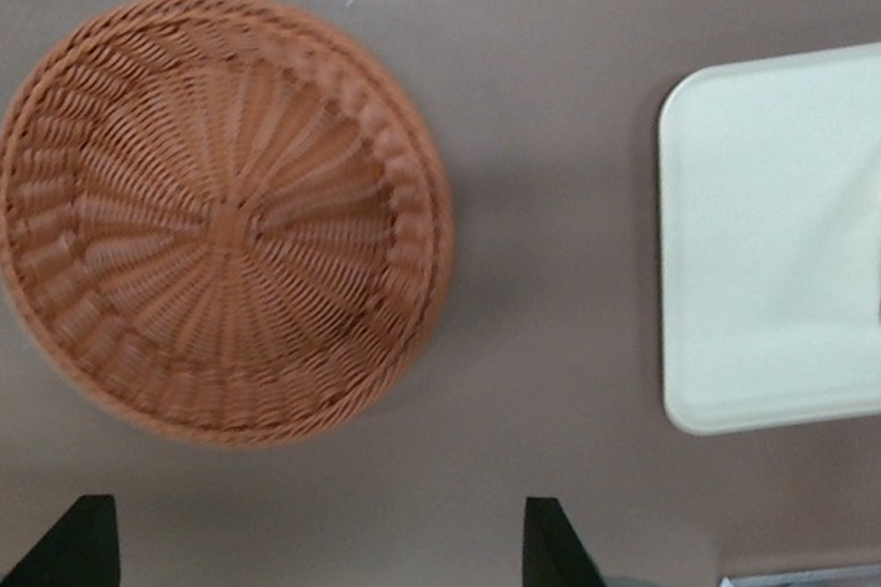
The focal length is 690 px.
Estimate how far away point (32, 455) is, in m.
0.55
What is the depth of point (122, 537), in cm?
56.9
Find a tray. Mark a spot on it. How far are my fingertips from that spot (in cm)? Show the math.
Where the fingertips would meet: at (326, 507), depth ≈ 16.3 cm
Tray: at (774, 239), depth ≈ 48.3 cm
Ahead = object depth - fingertip depth = 48.3 - 16.3 = 32.0 cm
Right of the fingertips ≈ 29.1 cm
Down from the fingertips ≈ -8.5 cm
Straight-line distance = sqrt(ahead^2 + right^2 + down^2) = sqrt(32.0^2 + 29.1^2 + (-8.5)^2) = 44.1 cm
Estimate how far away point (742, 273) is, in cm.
49.1
